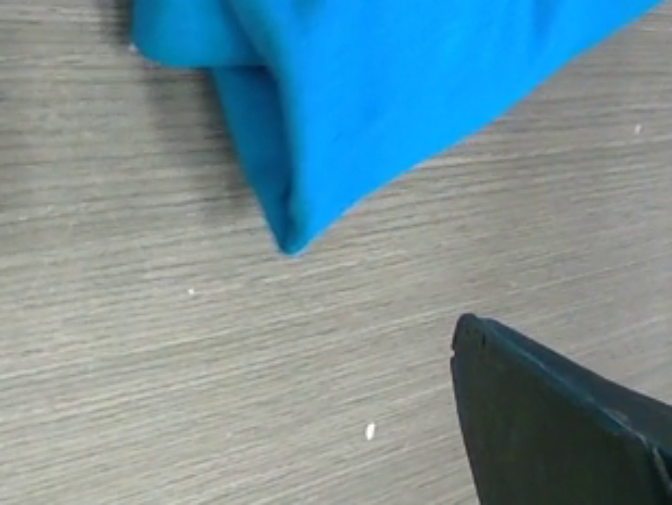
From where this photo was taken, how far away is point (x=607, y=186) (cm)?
36.2 cm.
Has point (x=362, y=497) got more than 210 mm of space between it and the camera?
Yes.
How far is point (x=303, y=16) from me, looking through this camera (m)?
0.190 m.
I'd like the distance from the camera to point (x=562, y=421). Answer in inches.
4.3 in.
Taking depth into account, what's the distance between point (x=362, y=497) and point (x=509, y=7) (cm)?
17.0 cm.
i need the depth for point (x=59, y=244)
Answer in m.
0.206 m.
